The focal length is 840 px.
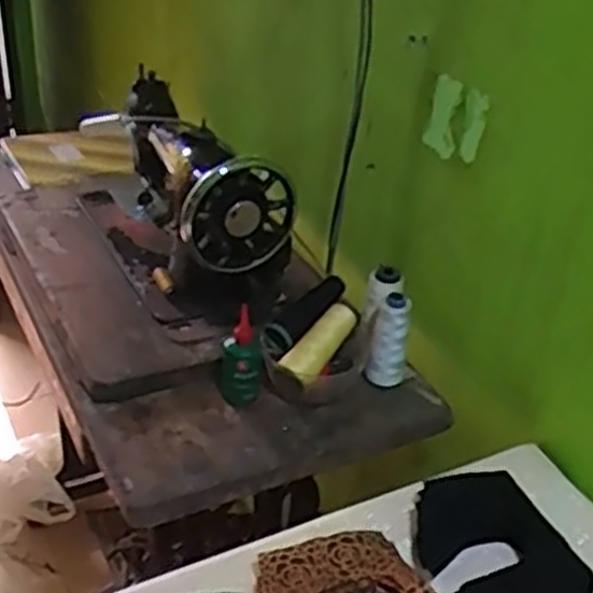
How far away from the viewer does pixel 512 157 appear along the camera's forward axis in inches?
35.47

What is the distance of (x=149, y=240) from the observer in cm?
125.6

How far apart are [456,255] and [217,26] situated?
70.3cm

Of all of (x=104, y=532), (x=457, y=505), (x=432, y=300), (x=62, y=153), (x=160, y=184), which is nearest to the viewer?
(x=457, y=505)

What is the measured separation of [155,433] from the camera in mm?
885

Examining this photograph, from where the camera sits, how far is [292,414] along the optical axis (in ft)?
3.07

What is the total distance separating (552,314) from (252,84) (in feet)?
2.35

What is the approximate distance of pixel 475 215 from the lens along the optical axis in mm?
957

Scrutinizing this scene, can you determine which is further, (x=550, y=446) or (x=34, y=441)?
(x=34, y=441)

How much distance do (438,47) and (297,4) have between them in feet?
1.15

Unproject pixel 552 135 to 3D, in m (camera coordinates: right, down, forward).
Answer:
(0.250, -0.157, 0.843)

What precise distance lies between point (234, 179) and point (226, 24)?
57.2cm

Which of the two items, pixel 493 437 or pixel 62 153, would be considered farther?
pixel 62 153

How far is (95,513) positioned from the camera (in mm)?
1690

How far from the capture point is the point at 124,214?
1279mm

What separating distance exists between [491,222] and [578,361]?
178mm

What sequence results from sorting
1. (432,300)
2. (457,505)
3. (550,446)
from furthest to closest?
(432,300), (550,446), (457,505)

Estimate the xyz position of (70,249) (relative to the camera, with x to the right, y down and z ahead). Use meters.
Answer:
(-0.321, -0.067, 1.187)

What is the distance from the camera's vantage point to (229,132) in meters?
1.45

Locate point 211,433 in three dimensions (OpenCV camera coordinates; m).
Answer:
(-0.093, 0.150, 0.915)

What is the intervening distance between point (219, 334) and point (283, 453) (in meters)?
0.20

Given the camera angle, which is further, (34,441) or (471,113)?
(34,441)

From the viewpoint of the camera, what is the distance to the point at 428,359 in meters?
1.07
